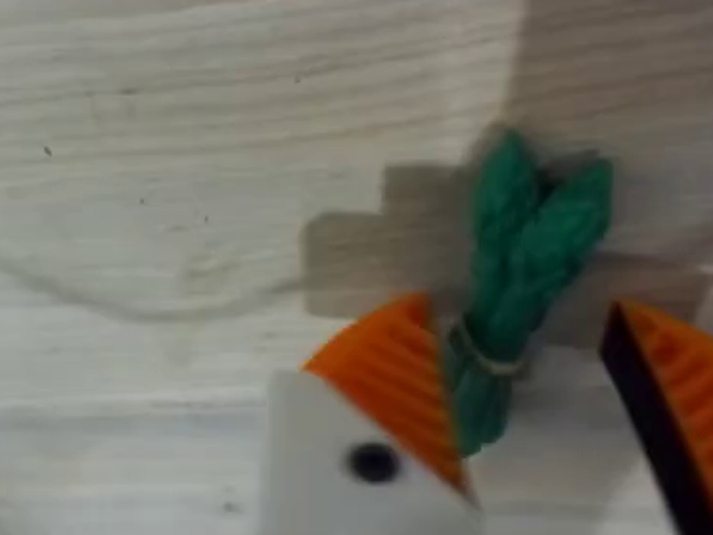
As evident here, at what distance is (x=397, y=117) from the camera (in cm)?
17.1

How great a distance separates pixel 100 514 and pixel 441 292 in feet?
0.618

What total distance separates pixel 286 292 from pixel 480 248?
0.063m

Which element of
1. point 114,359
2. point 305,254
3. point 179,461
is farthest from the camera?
point 179,461

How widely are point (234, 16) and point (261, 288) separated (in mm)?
79

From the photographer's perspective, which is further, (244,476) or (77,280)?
(244,476)

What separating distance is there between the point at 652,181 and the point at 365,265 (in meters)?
0.078

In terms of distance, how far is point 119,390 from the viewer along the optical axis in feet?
0.793

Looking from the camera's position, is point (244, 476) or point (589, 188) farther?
point (244, 476)

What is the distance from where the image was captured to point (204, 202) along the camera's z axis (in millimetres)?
191

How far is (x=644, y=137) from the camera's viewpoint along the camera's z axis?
16.8 centimetres

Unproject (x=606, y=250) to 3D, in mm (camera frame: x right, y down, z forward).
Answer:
(67, -5, 187)

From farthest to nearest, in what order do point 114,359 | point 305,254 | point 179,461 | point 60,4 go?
point 179,461
point 114,359
point 305,254
point 60,4

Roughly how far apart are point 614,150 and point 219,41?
0.097 meters

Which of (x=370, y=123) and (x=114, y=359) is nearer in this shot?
(x=370, y=123)

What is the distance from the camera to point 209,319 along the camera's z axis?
0.712 feet

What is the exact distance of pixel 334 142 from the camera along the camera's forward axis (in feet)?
0.579

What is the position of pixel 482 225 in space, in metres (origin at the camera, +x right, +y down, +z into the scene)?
(0.030, -0.010, 0.170)

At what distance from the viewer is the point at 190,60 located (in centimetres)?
16.8

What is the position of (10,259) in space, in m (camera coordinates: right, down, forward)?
(-0.104, -0.002, 0.211)

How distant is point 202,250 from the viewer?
0.201 metres

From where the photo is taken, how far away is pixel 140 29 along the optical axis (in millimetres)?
164
